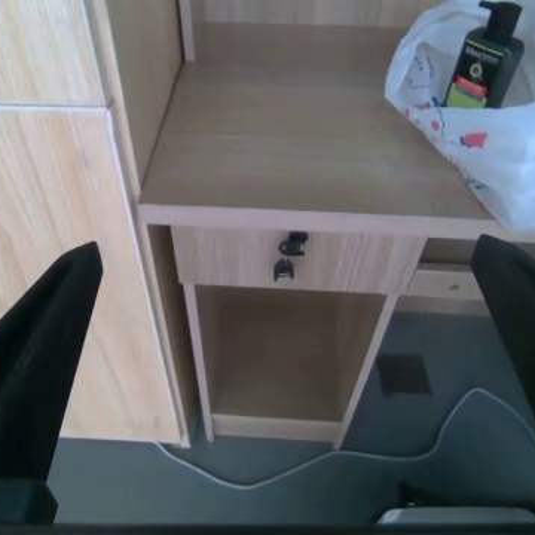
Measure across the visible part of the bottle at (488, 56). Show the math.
Real size ≈ 6.5 cm
Edge pixels: (462, 47), (516, 67)
Size in the image = √((516 − 462)² + (67 − 47)²) = 58 px
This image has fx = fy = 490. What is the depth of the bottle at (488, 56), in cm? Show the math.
Depth = focal length × real size / size in the image = 490 × 6.5 / 58 = 54.9 cm
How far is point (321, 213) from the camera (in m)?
0.51
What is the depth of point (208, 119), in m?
0.61
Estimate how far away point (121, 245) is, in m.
0.56
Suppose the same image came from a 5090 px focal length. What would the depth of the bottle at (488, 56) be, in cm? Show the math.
Depth = focal length × real size / size in the image = 5090 × 6.5 / 58 = 570.4 cm
